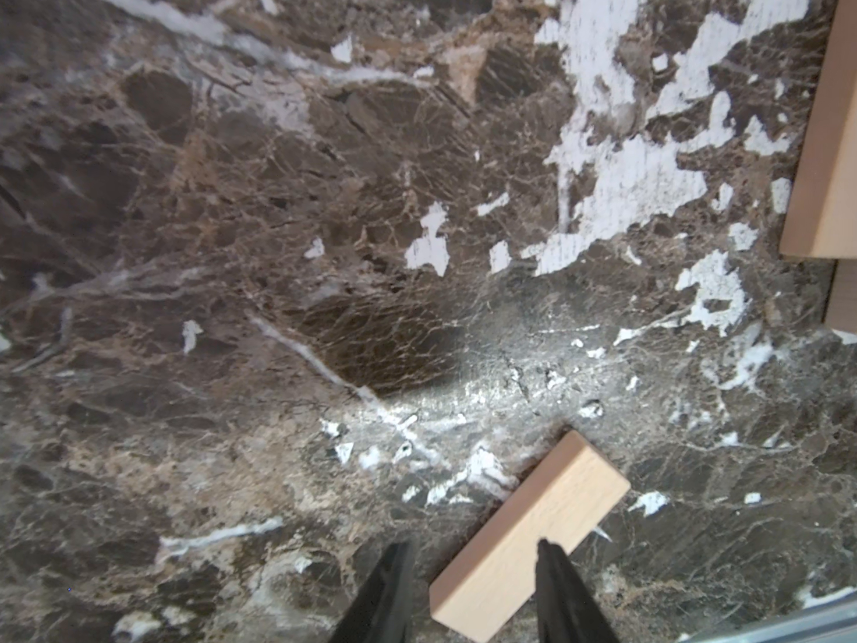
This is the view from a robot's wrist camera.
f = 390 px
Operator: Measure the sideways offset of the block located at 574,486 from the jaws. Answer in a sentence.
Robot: It comes to 3.7 centimetres right.
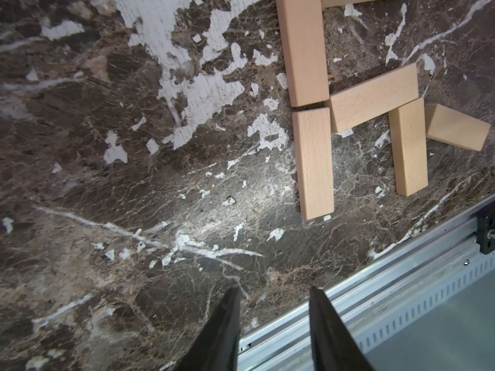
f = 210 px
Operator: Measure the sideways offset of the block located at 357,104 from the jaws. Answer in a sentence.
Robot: It comes to 6.7 centimetres right.
